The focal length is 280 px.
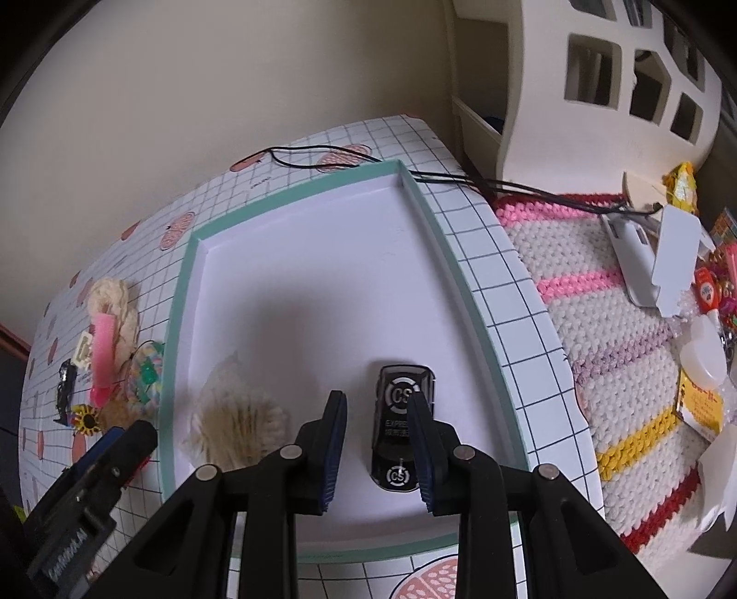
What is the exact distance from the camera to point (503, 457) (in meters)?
0.140

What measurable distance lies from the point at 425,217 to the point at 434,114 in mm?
344

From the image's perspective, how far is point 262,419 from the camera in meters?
0.158

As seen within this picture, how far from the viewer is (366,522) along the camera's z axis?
0.457 ft

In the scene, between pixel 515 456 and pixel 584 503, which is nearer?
pixel 584 503

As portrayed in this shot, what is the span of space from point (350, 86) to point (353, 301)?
38.6 cm

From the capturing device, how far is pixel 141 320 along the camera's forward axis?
0.257 m

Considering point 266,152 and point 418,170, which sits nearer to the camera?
point 418,170

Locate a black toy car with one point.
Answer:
(402,422)

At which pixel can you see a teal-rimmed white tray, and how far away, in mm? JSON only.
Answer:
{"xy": [182, 295], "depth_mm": 221}

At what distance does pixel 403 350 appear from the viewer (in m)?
0.184

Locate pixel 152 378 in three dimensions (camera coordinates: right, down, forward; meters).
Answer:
(-0.198, 0.047, 0.194)

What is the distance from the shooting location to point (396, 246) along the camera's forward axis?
224 mm

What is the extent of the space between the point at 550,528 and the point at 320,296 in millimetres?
202

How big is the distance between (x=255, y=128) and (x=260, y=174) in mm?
129

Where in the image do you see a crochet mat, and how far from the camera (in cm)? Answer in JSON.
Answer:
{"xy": [612, 349], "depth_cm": 16.1}

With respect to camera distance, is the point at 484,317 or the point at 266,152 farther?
the point at 266,152

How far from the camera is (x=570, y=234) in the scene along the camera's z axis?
21.1cm

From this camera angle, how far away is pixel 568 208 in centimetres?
21.4

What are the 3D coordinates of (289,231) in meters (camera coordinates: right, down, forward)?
(-0.081, -0.091, 0.256)
